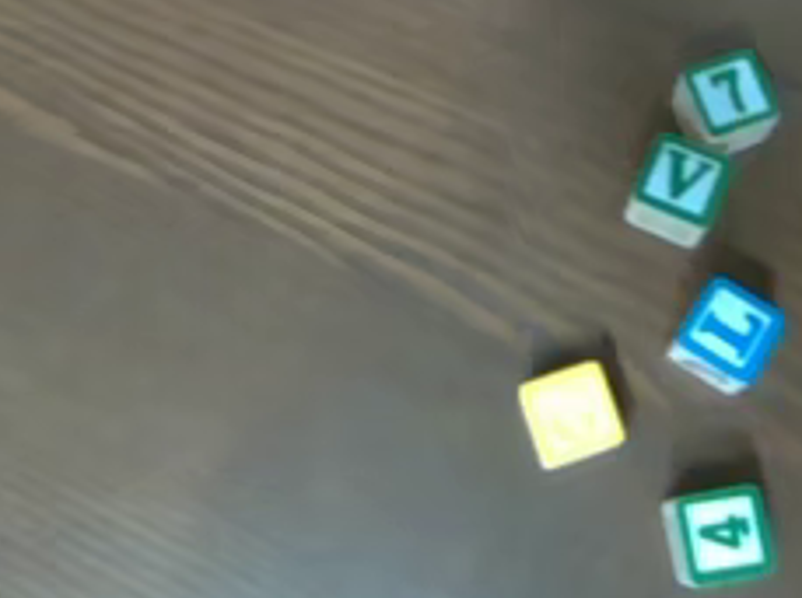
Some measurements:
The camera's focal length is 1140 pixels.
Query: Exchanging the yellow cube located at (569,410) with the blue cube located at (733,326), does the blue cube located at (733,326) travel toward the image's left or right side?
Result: Left
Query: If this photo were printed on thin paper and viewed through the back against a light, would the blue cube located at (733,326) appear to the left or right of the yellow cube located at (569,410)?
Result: Left
